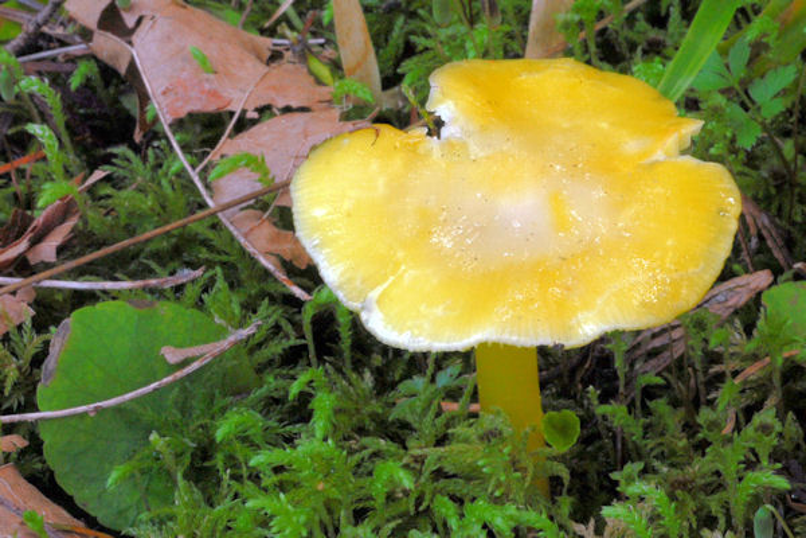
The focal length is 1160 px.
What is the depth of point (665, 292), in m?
0.109
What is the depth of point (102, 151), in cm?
17.0
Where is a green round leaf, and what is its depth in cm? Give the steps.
Pixel: (124, 428)
Endpoints: (83, 506), (159, 304)
Size in the image = sqrt((159 - 83)**2 + (506 - 304)**2) = 216 px
Real size ~ 2.5 cm
Distance = focal length * real size / size in the image = 1160 * 2.5 / 216 = 13.4 cm
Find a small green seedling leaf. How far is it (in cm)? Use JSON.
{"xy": [239, 164], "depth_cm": 14.3}
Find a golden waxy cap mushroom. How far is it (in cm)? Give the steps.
Pixel: (517, 217)
Endpoints: (300, 237), (739, 197)
Size in the image = sqrt((739 - 300)**2 + (237 - 197)**2) = 441 px
Real size ~ 4.4 cm
Distance = focal length * real size / size in the image = 1160 * 4.4 / 441 = 11.6 cm
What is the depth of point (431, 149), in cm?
12.0
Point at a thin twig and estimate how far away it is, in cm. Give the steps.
Pixel: (202, 186)
Endpoints: (102, 32), (301, 299)
Size in the image = sqrt((301 - 102)**2 + (299 - 32)**2) = 333 px
Real size ~ 4.1 cm
Distance = focal length * real size / size in the image = 1160 * 4.1 / 333 = 14.3 cm
